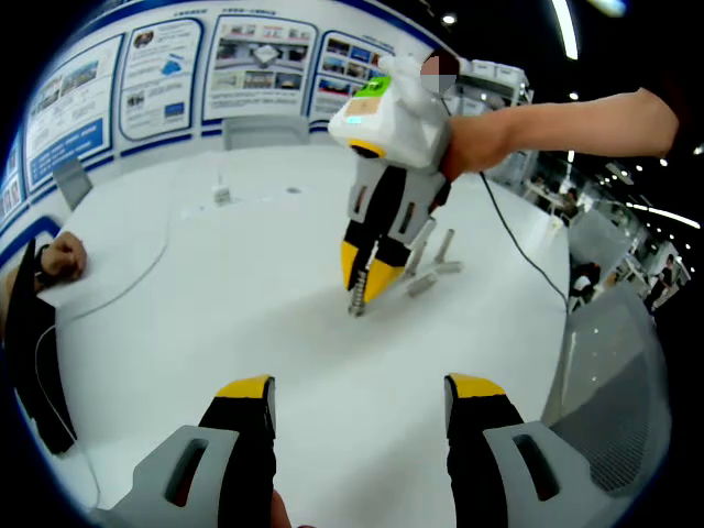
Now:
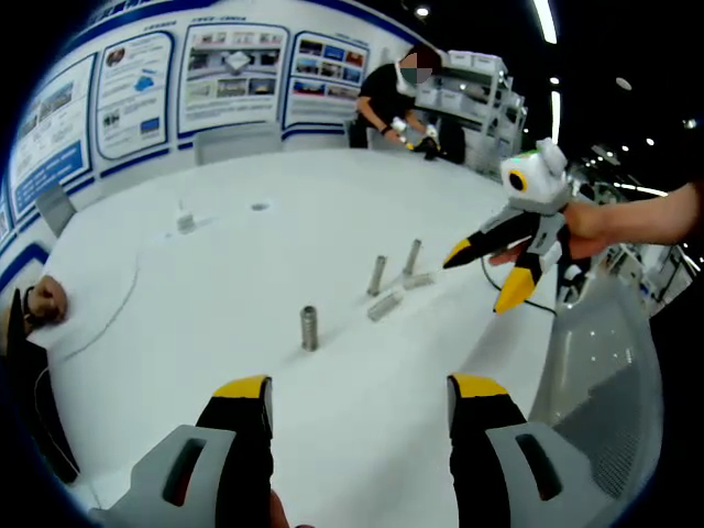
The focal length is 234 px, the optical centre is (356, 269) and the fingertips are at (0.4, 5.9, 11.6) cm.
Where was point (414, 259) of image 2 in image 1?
[446, 247]
